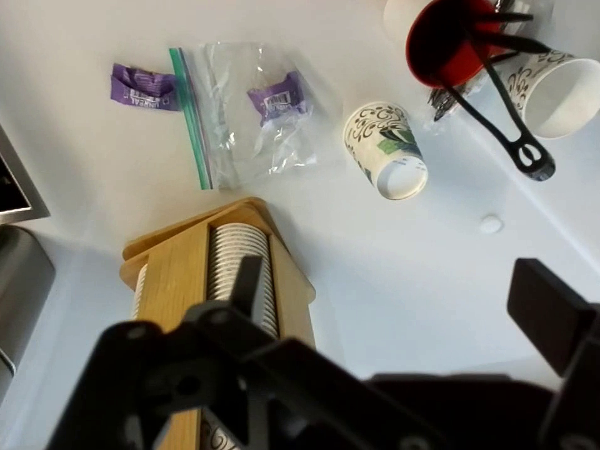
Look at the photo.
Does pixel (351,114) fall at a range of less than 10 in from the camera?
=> No
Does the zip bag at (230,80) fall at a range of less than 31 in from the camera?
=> Yes
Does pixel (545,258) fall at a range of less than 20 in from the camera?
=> No
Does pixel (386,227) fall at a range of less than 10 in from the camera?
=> No
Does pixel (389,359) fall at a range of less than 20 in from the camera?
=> No
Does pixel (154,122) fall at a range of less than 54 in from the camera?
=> Yes
